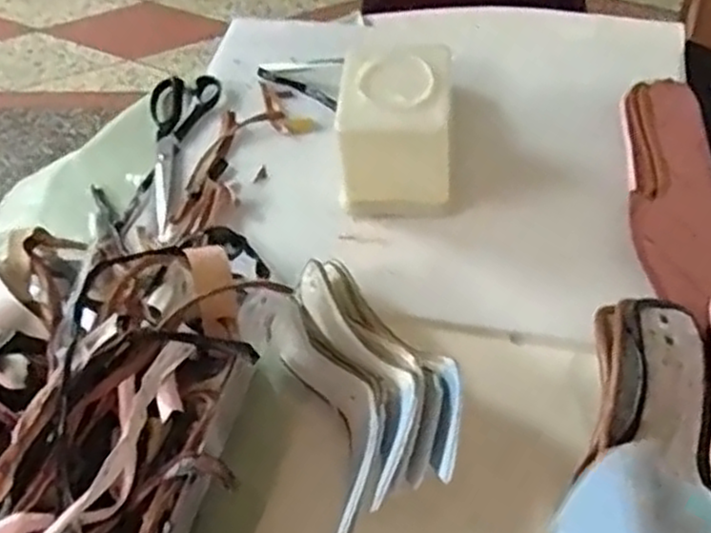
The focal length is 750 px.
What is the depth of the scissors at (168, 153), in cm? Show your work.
Edges: (216, 79), (158, 239)
Actual size parallel to the image plane ≈ 18.3 cm
Apparent size = √((216 - 158)² + (239 - 79)²) = 170 px
Depth = focal length × actual size / apparent size = 750 × 18.3 / 170 = 80.7 cm
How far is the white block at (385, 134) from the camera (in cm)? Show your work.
Edges: (392, 46), (393, 203)
Actual size parallel to the image plane ≈ 15.1 cm
Apparent size = √((393 - 392)² + (203 - 46)²) = 157 px
Depth = focal length × actual size / apparent size = 750 × 15.1 / 157 = 72.1 cm
